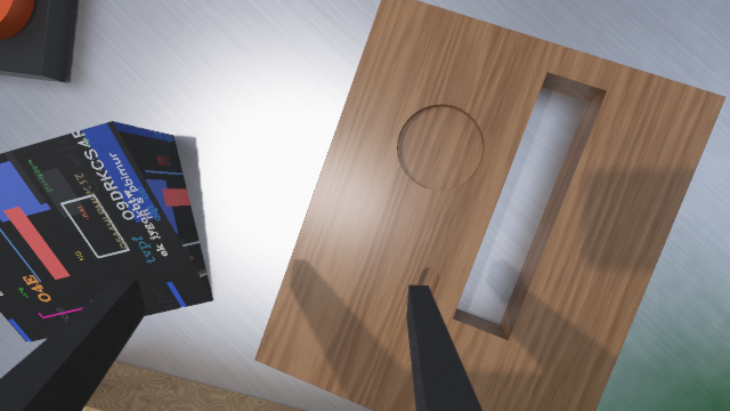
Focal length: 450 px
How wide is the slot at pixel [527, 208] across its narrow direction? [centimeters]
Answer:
2.5 cm
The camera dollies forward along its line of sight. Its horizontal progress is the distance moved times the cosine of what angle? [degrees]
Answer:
82°
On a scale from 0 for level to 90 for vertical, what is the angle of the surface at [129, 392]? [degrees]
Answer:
90°
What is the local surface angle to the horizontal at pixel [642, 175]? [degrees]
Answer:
0°
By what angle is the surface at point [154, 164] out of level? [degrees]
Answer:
90°
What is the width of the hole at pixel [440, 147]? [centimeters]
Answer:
3.6 cm
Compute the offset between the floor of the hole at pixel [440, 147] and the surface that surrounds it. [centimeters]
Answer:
0.6 cm
